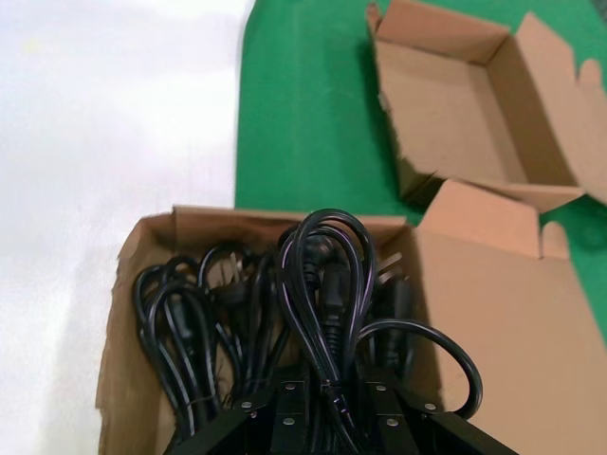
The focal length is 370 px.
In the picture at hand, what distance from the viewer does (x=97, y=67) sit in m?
0.347

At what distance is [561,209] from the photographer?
436 millimetres

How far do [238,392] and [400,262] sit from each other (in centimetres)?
15.5

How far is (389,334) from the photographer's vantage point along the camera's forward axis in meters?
0.262

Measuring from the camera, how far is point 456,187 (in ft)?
1.039

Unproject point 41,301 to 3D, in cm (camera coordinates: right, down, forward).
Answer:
(-18.2, 5.0, 25.4)

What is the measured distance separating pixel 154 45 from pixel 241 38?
9.5 cm

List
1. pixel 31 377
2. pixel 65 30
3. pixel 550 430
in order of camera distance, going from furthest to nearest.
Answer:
pixel 65 30 → pixel 550 430 → pixel 31 377

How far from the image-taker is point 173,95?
1.172ft

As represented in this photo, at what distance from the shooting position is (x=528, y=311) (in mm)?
330

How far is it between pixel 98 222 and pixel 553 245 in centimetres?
44.0

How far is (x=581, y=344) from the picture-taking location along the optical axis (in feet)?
1.136

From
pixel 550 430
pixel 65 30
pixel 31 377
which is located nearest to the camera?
pixel 31 377

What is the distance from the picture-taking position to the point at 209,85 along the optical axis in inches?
14.74

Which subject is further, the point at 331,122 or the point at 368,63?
the point at 368,63

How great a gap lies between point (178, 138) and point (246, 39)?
0.157 m

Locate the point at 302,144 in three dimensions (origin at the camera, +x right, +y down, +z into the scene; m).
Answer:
(-0.003, -0.085, 0.371)

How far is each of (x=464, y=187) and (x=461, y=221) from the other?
0.030m

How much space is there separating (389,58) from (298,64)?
12.6cm

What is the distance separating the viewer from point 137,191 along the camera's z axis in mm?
306

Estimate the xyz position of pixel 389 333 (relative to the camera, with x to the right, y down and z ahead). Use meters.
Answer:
(0.059, 0.073, 0.262)

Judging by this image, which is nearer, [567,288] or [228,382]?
[228,382]

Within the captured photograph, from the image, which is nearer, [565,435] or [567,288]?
[565,435]
